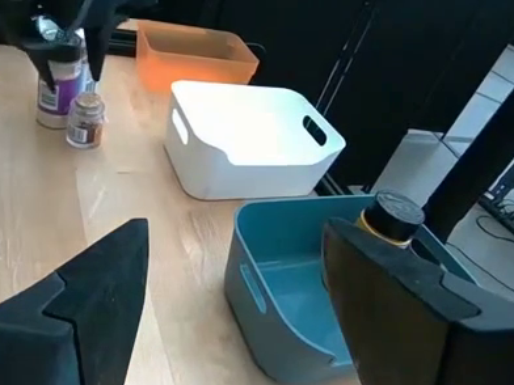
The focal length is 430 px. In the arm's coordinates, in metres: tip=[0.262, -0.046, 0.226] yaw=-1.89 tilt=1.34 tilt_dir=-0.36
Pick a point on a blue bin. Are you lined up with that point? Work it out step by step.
Blue bin: pixel (290, 360)
Spot straight below the gripper: below the picture
Gap right in the picture ≈ 0.096 m
Gap up in the picture ≈ 0.091 m
Picture right, in the arm's axes = (cos(yaw), sin(yaw)) = (cos(-1.89), sin(-1.89)) = (-0.314, -0.949)
Picture up, in the arm's axes = (-sin(yaw), cos(yaw)) = (0.949, -0.314)
Move = gap right × picture right + gap up × picture up = 0.096 × (-0.314, -0.949) + 0.091 × (0.949, -0.314) = (0.056, -0.120) m
Goal = tip + move = (0.262, -0.046) + (0.056, -0.120) = (0.318, -0.166) m
Length of the move = √(0.056² + (-0.120)²) = 0.132 m
Lined up (within 0.02 m)? 0.132 ≥ 0.02, so no
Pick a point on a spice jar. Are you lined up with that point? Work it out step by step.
Spice jar: pixel (85, 118)
Spot straight below the gripper: below the picture
Gap right in the picture ≈ -0.105 m
Gap up in the picture ≈ 0.347 m
Picture right, in the arm's axes = (cos(yaw), sin(yaw)) = (cos(-1.89), sin(-1.89)) = (-0.314, -0.949)
Picture up, in the arm's axes = (-sin(yaw), cos(yaw)) = (0.949, -0.314)
Move = gap right × picture right + gap up × picture up = -0.105 × (-0.314, -0.949) + 0.347 × (0.949, -0.314) = (0.362, -0.009) m
Goal = tip + move = (0.262, -0.046) + (0.362, -0.009) = (0.624, -0.055) m
Length of the move = √(0.362² + (-0.009)²) = 0.362 m
Lined up (within 0.02 m)? 0.362 ≥ 0.02, so no
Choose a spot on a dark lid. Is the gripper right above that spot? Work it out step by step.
Dark lid: pixel (395, 216)
Spot straight below the gripper: below the picture
Gap right in the picture ≈ 0.184 m
Gap up in the picture ≈ 0.189 m
Picture right, in the arm's axes = (cos(yaw), sin(yaw)) = (cos(-1.89), sin(-1.89)) = (-0.314, -0.949)
Picture up, in the arm's axes = (-sin(yaw), cos(yaw)) = (0.949, -0.314)
Move = gap right × picture right + gap up × picture up = 0.184 × (-0.314, -0.949) + 0.189 × (0.949, -0.314) = (0.122, -0.234) m
Goal = tip + move = (0.262, -0.046) + (0.122, -0.234) = (0.384, -0.280) m
Length of the move = √(0.122² + (-0.234)²) = 0.264 m
Lined up (within 0.02 m)? 0.264 ≥ 0.02, so no
